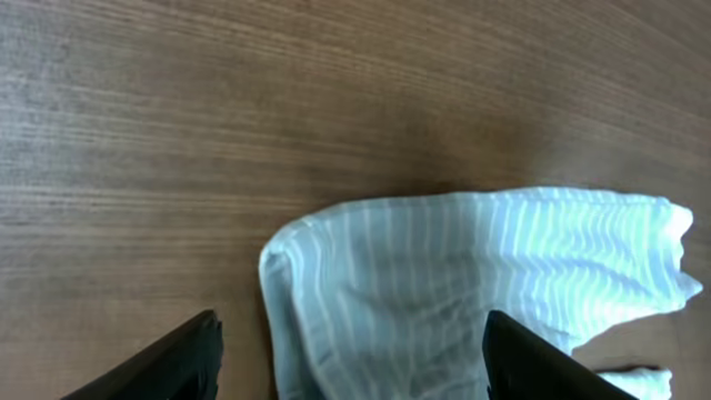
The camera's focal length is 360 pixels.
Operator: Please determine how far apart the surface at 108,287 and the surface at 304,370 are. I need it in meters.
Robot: 0.089 meters.
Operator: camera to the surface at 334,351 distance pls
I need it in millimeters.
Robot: 171 millimeters.
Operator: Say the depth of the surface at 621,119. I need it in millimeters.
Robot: 235 millimeters.
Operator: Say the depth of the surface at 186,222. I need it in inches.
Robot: 5.5 inches.
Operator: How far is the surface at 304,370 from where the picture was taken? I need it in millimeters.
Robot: 165 millimeters.
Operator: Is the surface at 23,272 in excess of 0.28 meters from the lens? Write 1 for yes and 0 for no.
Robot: 0
